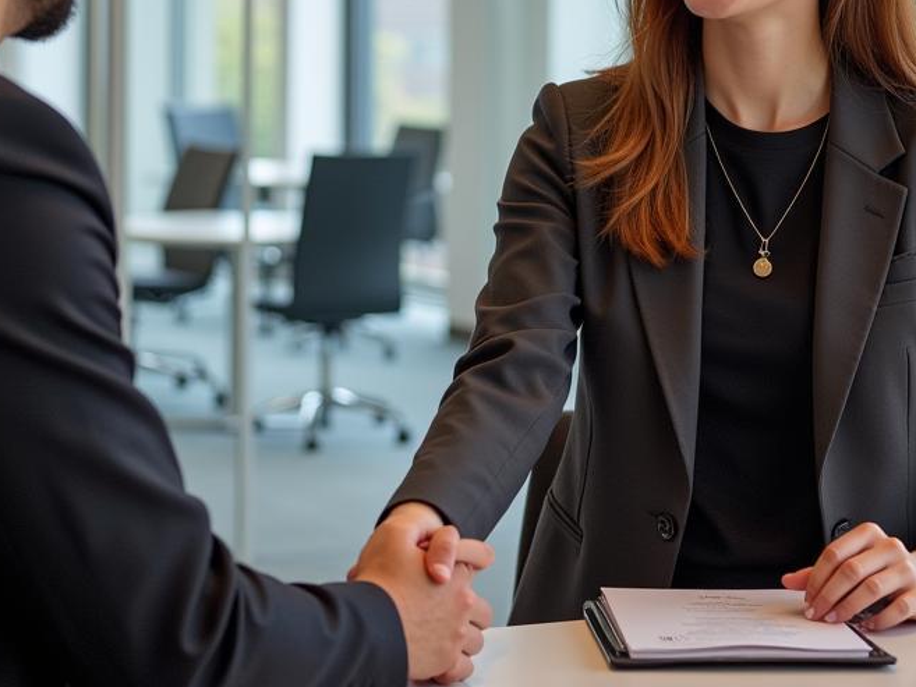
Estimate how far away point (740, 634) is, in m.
1.621
